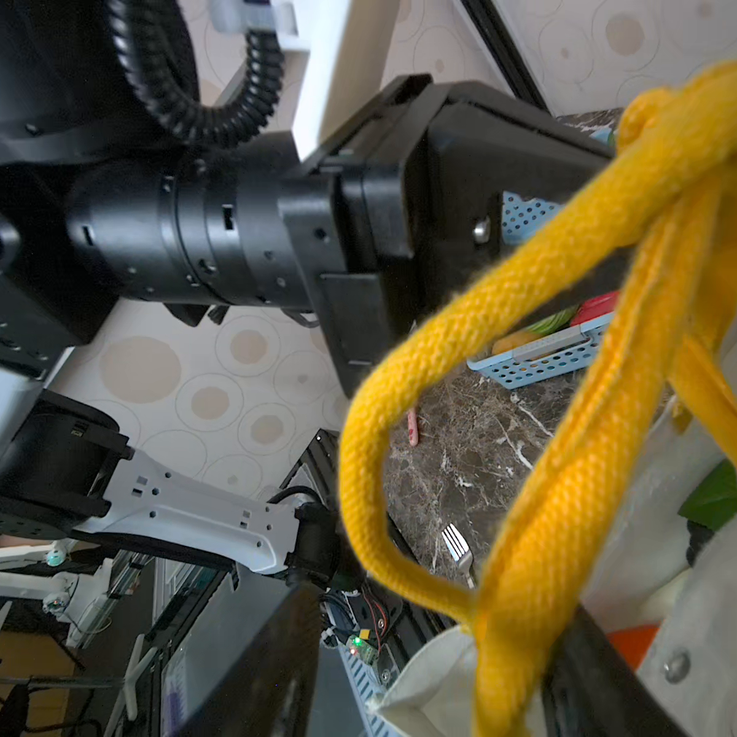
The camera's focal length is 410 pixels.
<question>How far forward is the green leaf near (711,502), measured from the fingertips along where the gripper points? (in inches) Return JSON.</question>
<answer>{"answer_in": 5.6}</answer>
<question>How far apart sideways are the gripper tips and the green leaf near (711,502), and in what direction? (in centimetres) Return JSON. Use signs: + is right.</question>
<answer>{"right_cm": 19.0}</answer>
